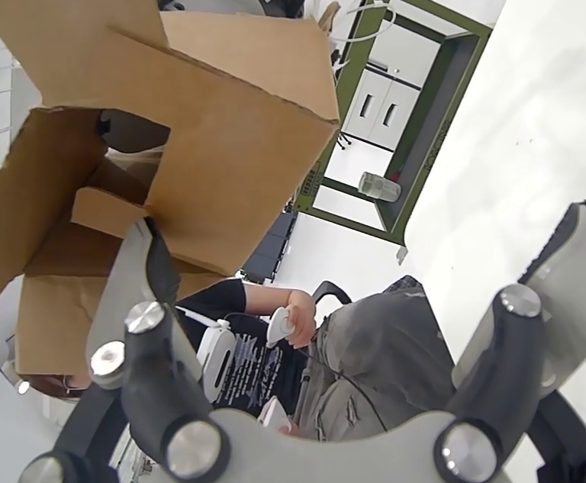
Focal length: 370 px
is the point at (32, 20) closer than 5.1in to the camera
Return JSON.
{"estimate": true}
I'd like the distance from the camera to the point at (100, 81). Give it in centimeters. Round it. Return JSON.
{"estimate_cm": 10}
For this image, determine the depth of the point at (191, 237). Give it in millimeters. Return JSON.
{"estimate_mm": 146}
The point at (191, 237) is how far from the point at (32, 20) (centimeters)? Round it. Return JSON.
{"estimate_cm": 8}
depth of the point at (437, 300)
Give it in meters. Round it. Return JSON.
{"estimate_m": 0.49}
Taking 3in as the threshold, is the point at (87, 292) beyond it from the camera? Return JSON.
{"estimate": true}
